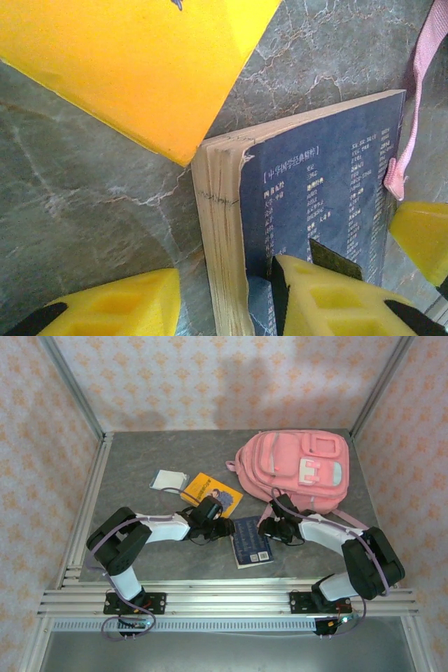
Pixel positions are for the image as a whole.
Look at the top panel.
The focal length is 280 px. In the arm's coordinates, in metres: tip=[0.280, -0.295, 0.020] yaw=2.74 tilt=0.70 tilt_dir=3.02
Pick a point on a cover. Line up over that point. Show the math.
Cover: at (322, 189)
Going straight down, the gripper lands at: (224, 270)
Gap right in the image ≈ 0.041 m
Gap up in the image ≈ 0.022 m
Image right, in the arm's axes = (cos(yaw), sin(yaw)) = (cos(2.74), sin(2.74)) = (-0.920, 0.391)
Image up, in the arm's axes = (-sin(yaw), cos(yaw)) = (-0.391, -0.920)
Move = gap right · image right + gap up · image up = 0.041 · (-0.920, 0.391) + 0.022 · (-0.391, -0.920) = (-0.046, -0.004) m
New position = tip + move = (0.280, -0.295) + (-0.046, -0.004) = (0.234, -0.299) m
Length of the move = √((-0.046)² + (-0.004)²) = 0.046 m
Lined up before the move (within 0.02 m)? 0.046 ≥ 0.02, so no
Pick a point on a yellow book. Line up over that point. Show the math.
Yellow book: at (140, 63)
Going straight down, the gripper lands at: (224, 270)
Gap right in the image ≈ -0.026 m
Gap up in the image ≈ 0.065 m
Image right, in the arm's axes = (cos(yaw), sin(yaw)) = (cos(2.74), sin(2.74)) = (-0.920, 0.391)
Image up, in the arm's axes = (-sin(yaw), cos(yaw)) = (-0.391, -0.920)
Move = gap right · image right + gap up · image up = -0.026 · (-0.920, 0.391) + 0.065 · (-0.391, -0.920) = (-0.001, -0.070) m
New position = tip + move = (0.280, -0.295) + (-0.001, -0.070) = (0.279, -0.365) m
Length of the move = √((-0.001)² + (-0.070)²) = 0.070 m
Lined up before the move (within 0.02 m)? 0.070 ≥ 0.02, so no
